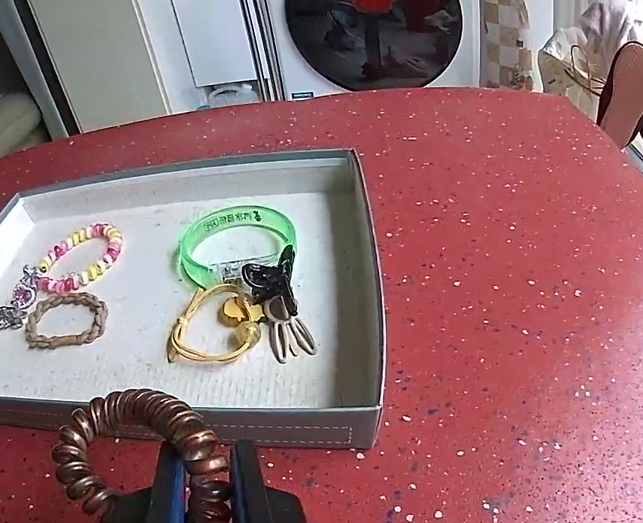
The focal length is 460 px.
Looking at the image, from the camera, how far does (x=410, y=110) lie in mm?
472

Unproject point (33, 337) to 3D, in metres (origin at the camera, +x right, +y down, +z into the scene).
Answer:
(-0.177, 0.044, 0.244)

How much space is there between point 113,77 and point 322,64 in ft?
1.909

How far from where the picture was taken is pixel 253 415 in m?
0.177

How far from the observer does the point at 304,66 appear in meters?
1.276

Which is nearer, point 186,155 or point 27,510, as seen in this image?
point 27,510

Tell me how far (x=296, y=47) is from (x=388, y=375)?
3.977 ft

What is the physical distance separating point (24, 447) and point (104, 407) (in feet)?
0.450

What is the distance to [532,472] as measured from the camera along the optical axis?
7.30 inches

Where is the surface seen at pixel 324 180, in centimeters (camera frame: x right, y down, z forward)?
(0.4, -6.1, 34.7)

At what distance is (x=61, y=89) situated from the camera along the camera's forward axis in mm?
1019

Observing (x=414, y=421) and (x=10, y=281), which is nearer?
(x=414, y=421)

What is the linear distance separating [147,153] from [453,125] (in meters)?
0.309

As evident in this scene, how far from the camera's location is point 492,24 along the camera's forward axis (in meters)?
1.218

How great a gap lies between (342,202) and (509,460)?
21.2 centimetres

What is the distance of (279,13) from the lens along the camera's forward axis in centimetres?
116.7

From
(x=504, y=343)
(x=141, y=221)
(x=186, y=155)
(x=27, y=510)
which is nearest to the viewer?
(x=27, y=510)

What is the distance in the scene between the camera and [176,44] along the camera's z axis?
122.4 centimetres

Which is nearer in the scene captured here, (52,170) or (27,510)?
(27,510)

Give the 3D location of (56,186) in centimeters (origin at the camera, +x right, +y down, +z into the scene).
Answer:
(-21.9, -7.2, 34.5)

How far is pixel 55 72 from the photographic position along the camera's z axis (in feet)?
3.209

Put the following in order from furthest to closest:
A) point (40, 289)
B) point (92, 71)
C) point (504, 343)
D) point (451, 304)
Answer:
point (92, 71), point (40, 289), point (451, 304), point (504, 343)

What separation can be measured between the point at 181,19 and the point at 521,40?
1.021 m
